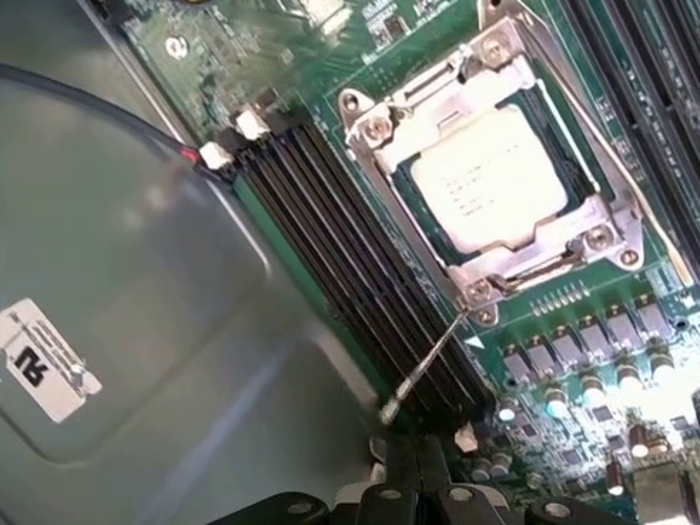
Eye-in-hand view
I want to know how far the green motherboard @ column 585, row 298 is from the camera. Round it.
0.20 m
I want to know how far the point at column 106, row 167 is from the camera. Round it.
0.19 m
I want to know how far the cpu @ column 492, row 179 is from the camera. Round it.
0.19 m
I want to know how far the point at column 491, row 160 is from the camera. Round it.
0.19 m
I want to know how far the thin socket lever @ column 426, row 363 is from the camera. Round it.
0.24 m
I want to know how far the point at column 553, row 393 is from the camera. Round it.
0.22 m
